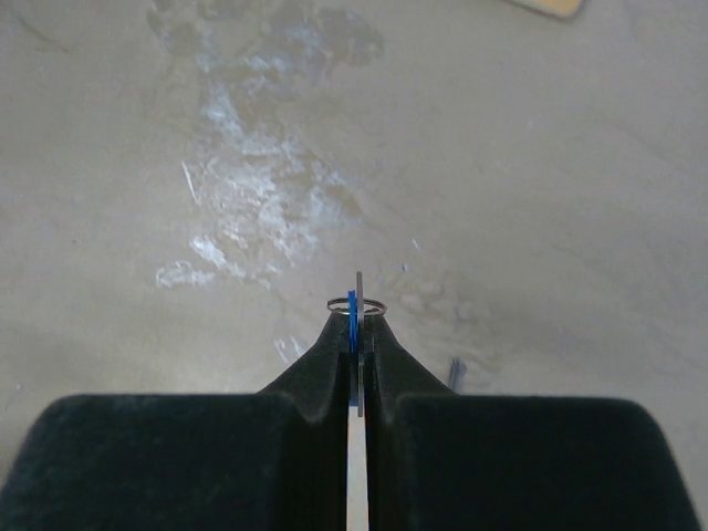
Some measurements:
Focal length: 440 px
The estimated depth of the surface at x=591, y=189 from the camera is 8.1 in.
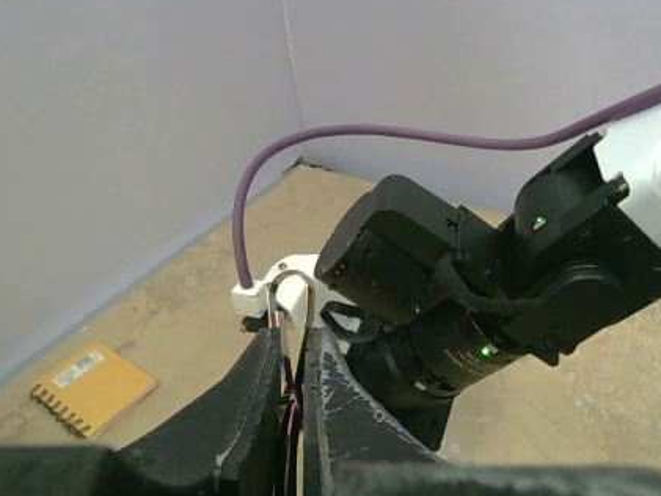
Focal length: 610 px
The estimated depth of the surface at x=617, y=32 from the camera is 24.0 in.
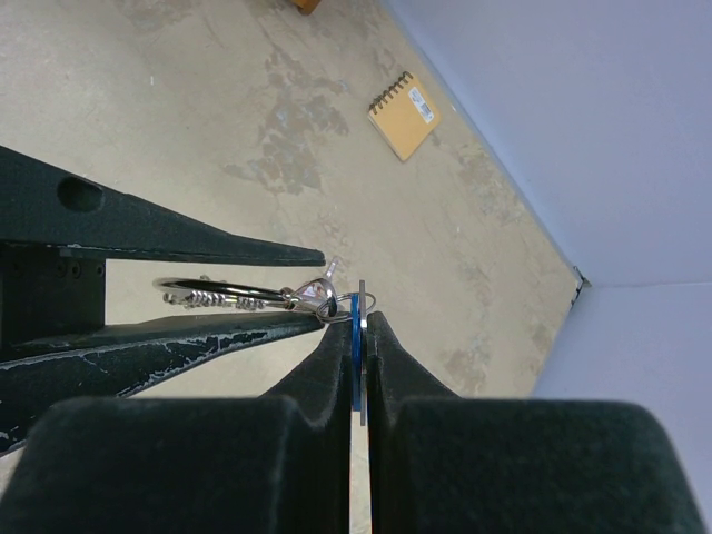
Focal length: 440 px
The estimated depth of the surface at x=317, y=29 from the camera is 21.3 in.
